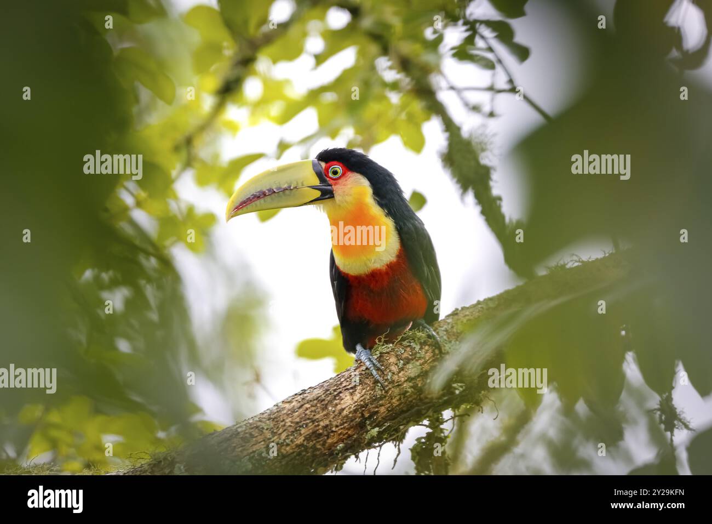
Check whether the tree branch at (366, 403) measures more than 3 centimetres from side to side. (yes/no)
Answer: yes
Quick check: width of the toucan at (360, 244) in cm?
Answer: 9.5
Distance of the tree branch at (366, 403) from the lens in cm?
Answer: 64.8
